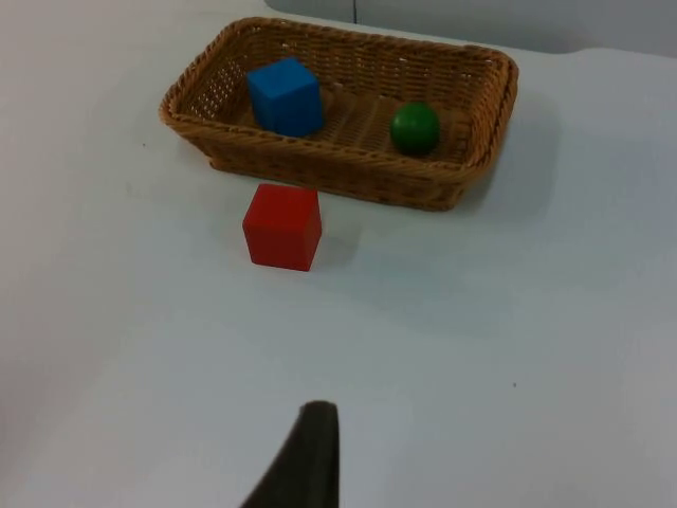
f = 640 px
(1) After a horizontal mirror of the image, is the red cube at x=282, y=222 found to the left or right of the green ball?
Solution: right
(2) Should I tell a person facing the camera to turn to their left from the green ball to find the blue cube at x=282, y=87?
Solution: no
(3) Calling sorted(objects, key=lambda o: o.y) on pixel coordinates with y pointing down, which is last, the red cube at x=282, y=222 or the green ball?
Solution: the red cube
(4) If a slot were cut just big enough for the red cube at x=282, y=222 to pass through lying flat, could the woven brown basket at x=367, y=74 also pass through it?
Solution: no
